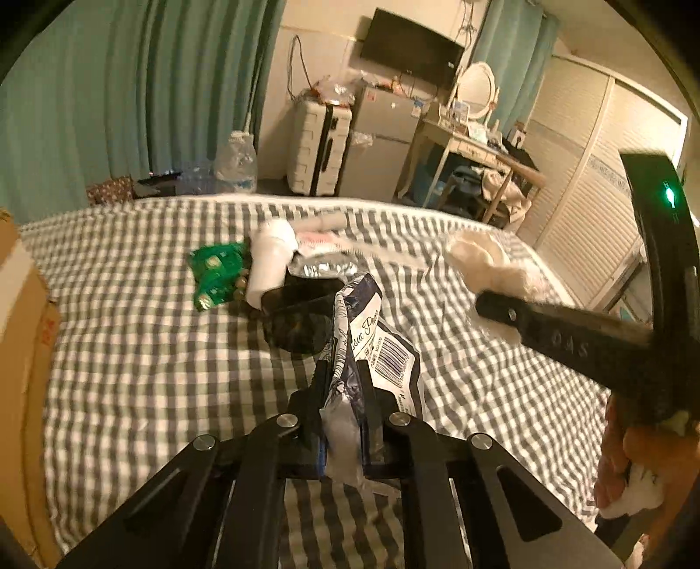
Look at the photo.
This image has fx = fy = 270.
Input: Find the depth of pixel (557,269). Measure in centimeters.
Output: about 156.9 cm
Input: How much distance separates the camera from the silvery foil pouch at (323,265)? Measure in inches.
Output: about 9.7 in
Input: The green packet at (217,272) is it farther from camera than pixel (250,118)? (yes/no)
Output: no
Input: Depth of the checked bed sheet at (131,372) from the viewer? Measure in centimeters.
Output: about 17.7 cm
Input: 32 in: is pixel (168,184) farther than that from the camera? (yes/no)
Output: yes
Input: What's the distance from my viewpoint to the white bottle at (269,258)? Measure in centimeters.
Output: about 23.5 cm
